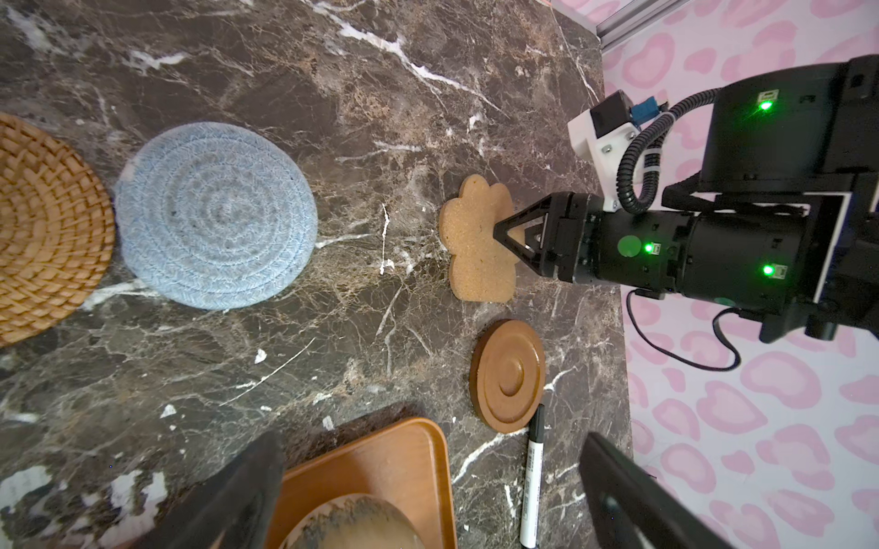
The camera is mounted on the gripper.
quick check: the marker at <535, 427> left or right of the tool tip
Right.
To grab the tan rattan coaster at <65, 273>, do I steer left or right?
Left.
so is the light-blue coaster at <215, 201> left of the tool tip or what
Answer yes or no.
Yes.
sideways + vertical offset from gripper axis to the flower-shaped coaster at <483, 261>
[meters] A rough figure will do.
0.06 meters right / 0.04 meters down.
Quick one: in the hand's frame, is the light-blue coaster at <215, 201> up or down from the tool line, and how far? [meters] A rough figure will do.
0.04 meters up.
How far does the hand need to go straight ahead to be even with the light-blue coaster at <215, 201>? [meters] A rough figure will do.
~0.13 meters.
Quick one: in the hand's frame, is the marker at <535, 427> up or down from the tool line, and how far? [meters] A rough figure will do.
0.21 meters down.
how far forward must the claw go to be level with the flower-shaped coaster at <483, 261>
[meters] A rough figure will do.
~0.22 meters.
